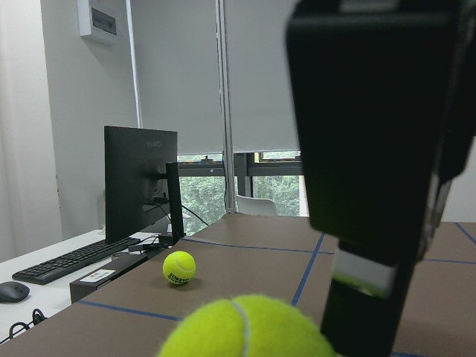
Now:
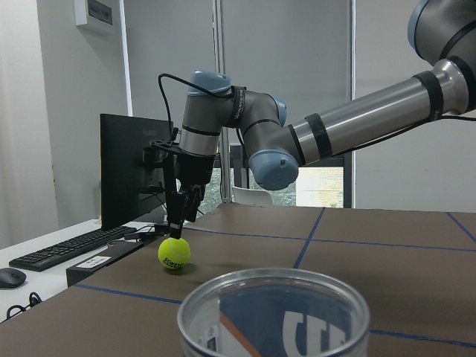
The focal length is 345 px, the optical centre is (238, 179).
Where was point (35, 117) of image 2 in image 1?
[39, 128]
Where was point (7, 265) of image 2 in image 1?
[10, 279]
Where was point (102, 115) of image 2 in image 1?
[106, 127]
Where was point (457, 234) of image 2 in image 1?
[466, 246]
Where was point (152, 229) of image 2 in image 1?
[156, 240]
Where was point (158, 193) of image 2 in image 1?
[162, 204]
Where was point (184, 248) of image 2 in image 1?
[189, 262]
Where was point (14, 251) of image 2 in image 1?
[18, 263]
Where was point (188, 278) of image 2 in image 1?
[193, 294]
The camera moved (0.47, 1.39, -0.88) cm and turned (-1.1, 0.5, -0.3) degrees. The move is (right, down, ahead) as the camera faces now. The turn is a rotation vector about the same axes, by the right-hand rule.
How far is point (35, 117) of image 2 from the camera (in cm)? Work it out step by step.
In image 1: (39, 128)
Lens distortion: small
With the camera's turn undone = (39, 128) rotated by (1.1, -0.5, 0.3) degrees = (35, 120)
Shift in y = 120 − 117 = 3 px, too small to triangulate
Depth by eye ≈ 208.9 cm
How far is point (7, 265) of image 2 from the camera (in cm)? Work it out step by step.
In image 1: (10, 279)
Lens distortion: small
With the camera's turn undone = (10, 279) rotated by (1.1, -0.5, 0.3) degrees = (6, 271)
Shift in y = 271 − 265 = 6 px, too small to triangulate
Depth by eye ≈ 107.0 cm
